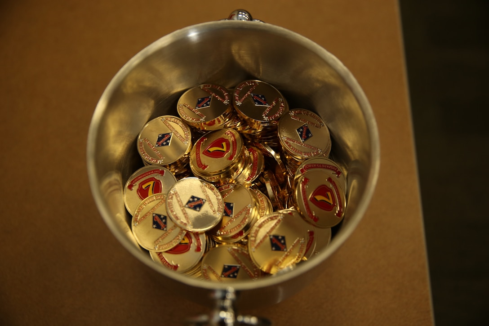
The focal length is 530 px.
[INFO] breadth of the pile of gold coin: 162 millimeters
